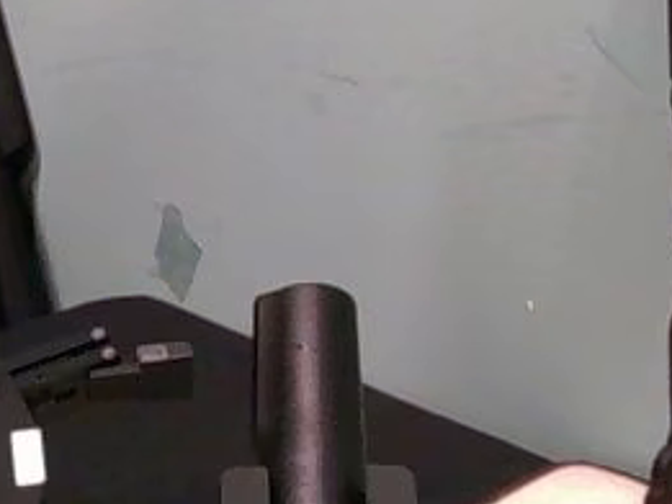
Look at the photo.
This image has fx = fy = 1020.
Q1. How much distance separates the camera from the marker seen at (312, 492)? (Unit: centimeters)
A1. 16.1 centimeters

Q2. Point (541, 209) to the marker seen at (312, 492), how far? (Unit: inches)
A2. 13.9 inches

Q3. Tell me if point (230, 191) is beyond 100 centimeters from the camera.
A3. no

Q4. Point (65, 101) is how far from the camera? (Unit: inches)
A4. 33.6 inches

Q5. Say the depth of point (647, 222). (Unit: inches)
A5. 17.7 inches

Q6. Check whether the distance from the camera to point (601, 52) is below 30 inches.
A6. yes

